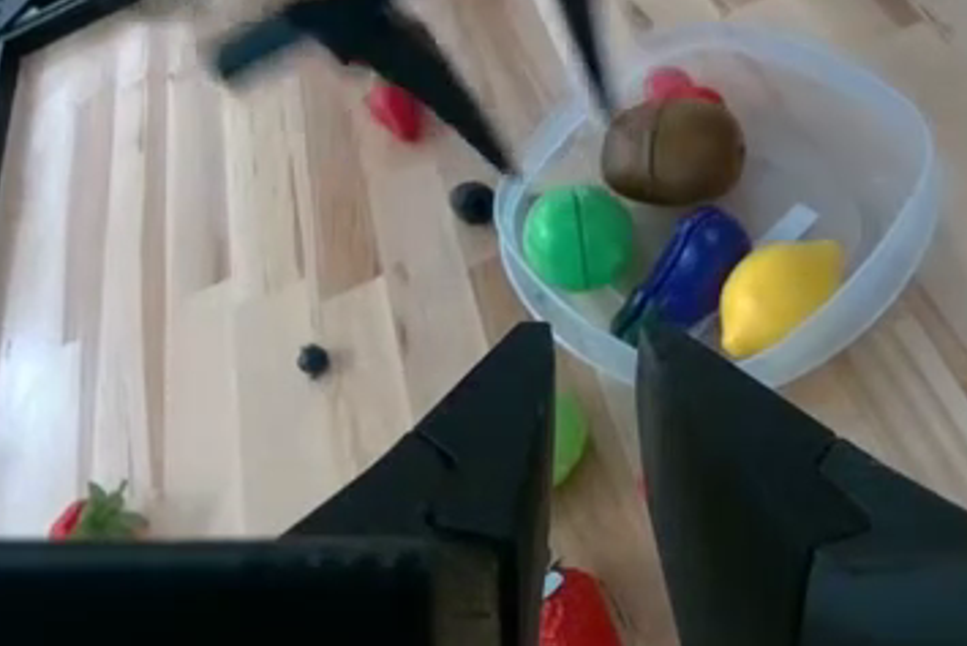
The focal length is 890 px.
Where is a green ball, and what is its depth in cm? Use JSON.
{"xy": [581, 219], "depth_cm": 37.6}
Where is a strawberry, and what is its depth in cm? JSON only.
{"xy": [581, 639], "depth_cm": 31.4}
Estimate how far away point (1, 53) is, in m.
0.71
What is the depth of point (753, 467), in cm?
7.0
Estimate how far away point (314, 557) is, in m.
0.04
